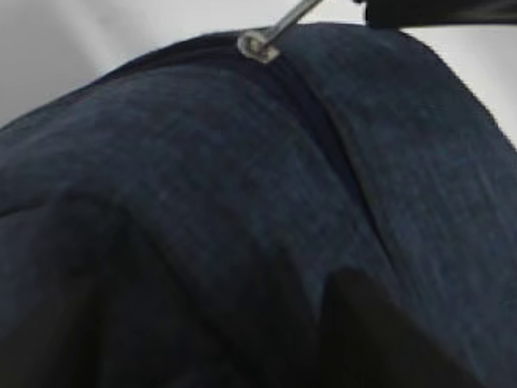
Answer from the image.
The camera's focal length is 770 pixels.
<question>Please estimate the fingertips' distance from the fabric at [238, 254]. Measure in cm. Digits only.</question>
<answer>1.8</answer>
